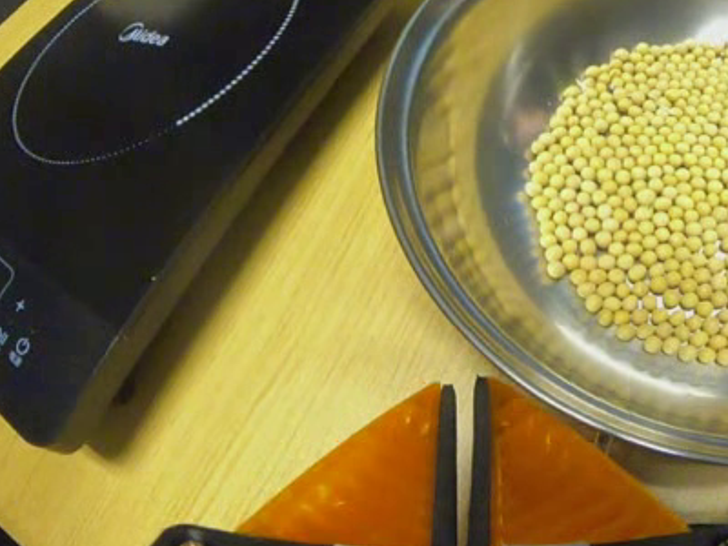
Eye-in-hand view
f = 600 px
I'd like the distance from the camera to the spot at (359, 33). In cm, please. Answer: About 25.5cm
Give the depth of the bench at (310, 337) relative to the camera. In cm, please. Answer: About 23.8cm
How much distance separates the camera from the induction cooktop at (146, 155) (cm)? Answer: About 24.2cm
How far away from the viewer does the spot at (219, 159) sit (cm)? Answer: About 23.1cm
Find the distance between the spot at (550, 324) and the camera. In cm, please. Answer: About 19.8cm
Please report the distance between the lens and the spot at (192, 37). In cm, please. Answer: About 27.7cm
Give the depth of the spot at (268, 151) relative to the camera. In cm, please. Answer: About 23.7cm
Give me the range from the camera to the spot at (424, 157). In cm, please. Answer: About 19.9cm
